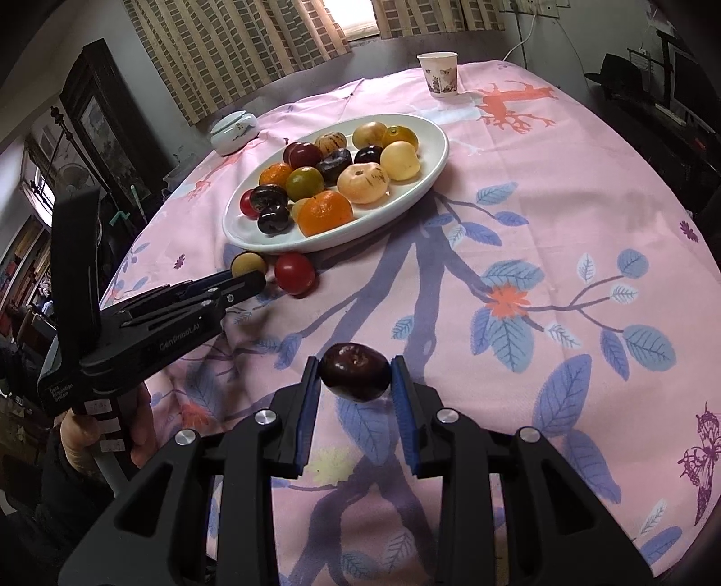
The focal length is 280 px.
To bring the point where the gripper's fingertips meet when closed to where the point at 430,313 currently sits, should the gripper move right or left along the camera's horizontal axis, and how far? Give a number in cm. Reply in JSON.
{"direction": "right", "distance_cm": 4.4}

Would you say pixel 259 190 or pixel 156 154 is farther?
pixel 156 154

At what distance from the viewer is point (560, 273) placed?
0.475 feet

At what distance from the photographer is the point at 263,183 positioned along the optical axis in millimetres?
283

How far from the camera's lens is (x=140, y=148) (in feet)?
3.740

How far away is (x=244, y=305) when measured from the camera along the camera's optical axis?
230mm

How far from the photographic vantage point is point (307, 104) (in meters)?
0.617

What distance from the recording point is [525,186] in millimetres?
196

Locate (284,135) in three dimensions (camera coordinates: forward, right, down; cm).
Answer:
(48.6, -14.9, -32.6)

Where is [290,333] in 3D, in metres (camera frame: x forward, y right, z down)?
(0.196, -0.048, 0.028)

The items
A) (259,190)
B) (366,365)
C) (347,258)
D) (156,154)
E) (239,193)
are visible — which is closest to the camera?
(366,365)

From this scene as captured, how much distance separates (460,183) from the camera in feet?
0.750

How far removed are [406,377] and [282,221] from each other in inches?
8.06

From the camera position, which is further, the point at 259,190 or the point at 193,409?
the point at 259,190

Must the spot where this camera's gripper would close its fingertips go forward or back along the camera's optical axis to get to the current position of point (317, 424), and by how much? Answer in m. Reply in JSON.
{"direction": "forward", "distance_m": 0.020}

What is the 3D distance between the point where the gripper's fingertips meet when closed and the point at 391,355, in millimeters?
37

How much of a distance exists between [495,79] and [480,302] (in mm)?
515

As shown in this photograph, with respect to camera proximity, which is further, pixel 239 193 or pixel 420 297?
pixel 239 193

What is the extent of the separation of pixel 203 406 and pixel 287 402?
0.139 metres

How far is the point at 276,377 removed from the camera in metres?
0.176

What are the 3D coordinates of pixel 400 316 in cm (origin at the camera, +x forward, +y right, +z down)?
(17.5, 2.8, 1.4)

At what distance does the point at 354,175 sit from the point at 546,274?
176 millimetres

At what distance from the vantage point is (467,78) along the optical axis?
409mm

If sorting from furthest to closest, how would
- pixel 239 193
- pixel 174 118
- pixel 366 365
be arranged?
pixel 174 118 → pixel 239 193 → pixel 366 365

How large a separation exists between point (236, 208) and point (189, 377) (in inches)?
7.91

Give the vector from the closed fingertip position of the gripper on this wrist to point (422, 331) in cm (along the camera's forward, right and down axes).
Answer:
(3.4, 3.8, -1.5)

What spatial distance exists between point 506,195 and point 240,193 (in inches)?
11.79
